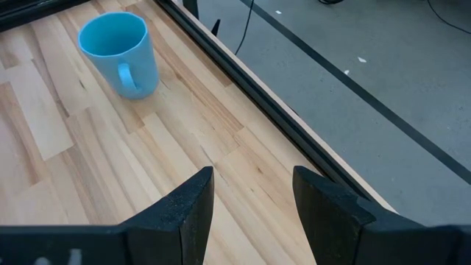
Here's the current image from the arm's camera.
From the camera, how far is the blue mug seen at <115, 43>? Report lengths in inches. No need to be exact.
Estimated at 14 inches.

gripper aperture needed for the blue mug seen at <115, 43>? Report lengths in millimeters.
Roughly 82 millimeters.

